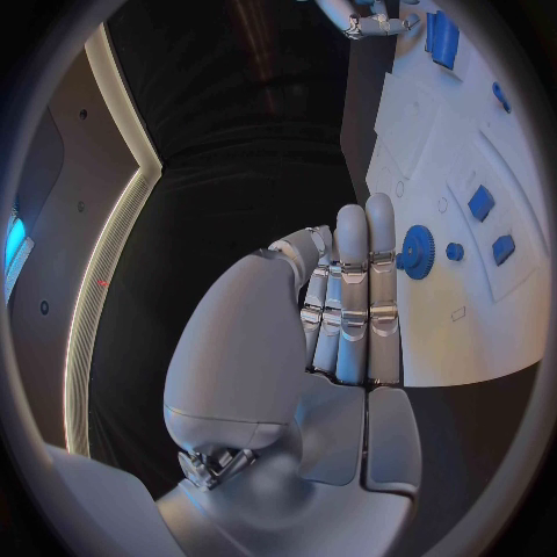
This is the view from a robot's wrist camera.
[request] please estimate depth for the spot at (405,210)
Roughly is fine. Spell it out.
[reply] one hundred ninety-two millimetres
[request] Please compute the straight-line distance between the spot at (418,223) and the spot at (218,205). Roughly is fine. Spell it out.
[reply] nine hundred eighty-two millimetres
[request] Is the spot at (253,158) more remote from the camera than the spot at (396,201)? Return a boolean.
[reply] true
[request] Answer this for the image: the spot at (418,223) closer to the camera than the spot at (298,165)? Return a boolean.
[reply] true
[request] What's the z-distance of the spot at (159,239) from the camera? Roughly is fine. Spell it out.
[reply] eight hundred sixty-three millimetres
